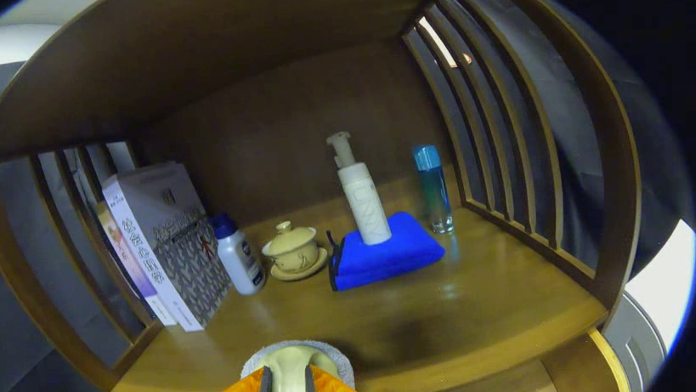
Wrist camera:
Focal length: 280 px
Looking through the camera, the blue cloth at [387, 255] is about 347 millimetres away.
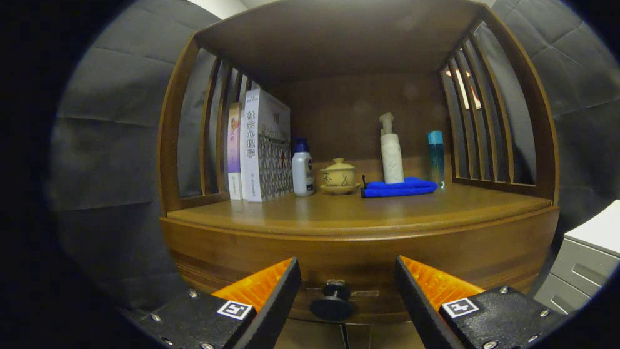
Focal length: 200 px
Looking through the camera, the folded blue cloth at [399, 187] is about 349 millimetres away.
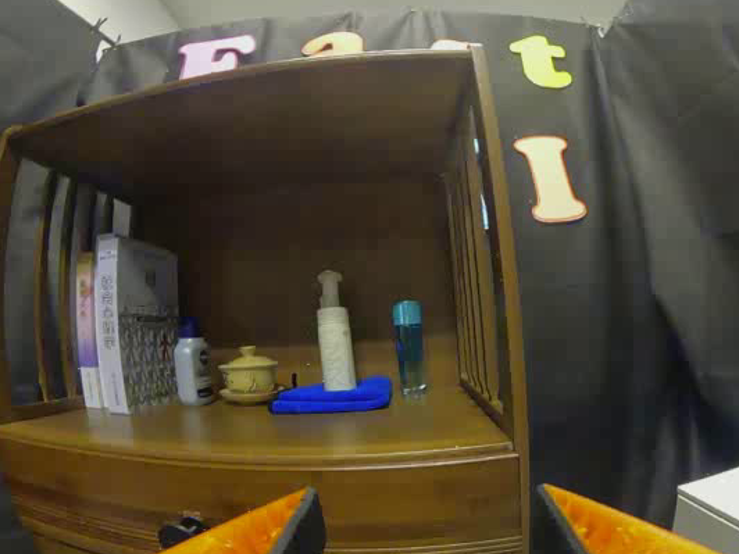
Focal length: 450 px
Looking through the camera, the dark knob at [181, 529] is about 281 millimetres away.
